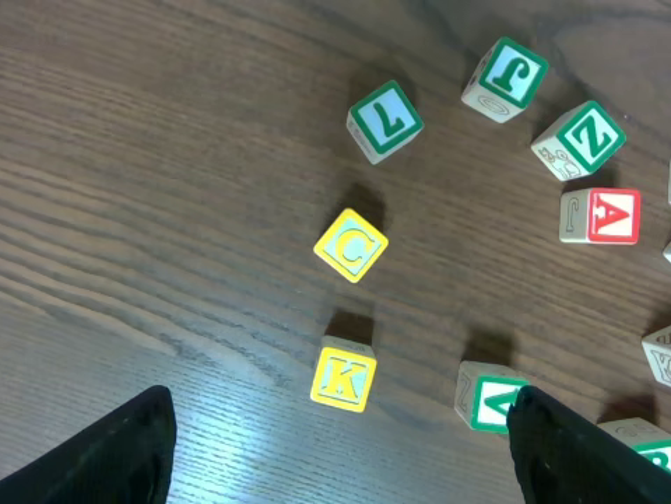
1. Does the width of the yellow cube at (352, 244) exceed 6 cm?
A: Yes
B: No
B
